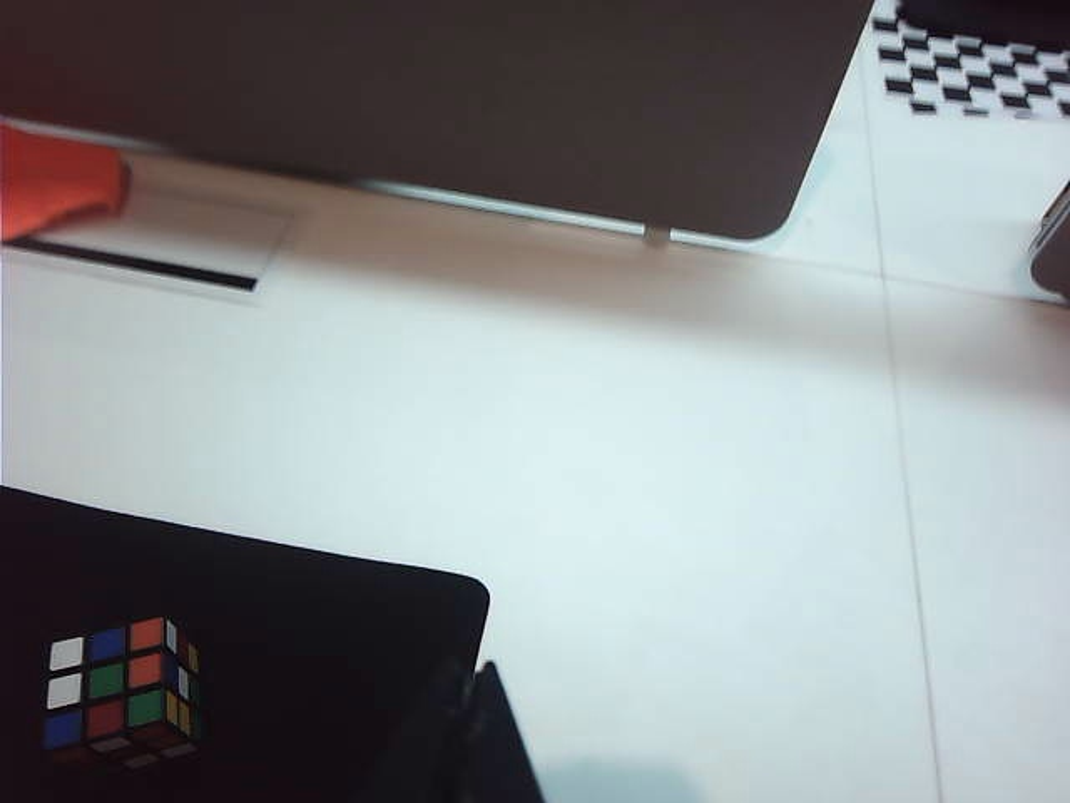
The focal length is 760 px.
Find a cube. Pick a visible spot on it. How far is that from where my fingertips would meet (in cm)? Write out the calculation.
Where the fingertips would meet: pixel (473, 695), depth ≈ 9.6 cm
Cube: pixel (124, 685), depth ≈ 38.2 cm
Ahead = object depth - fingertip depth = 38.2 - 9.6 = 28.6 cm
Right of the fingertips ≈ -20.1 cm
Down from the fingertips ≈ 10.6 cm
Total distance = √(ahead² + right² + down²) = √(28.6² + (-20.1)² + 10.6²) = 36.5 cm
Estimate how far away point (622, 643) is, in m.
0.47
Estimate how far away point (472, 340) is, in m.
0.60
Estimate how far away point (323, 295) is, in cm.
62.5
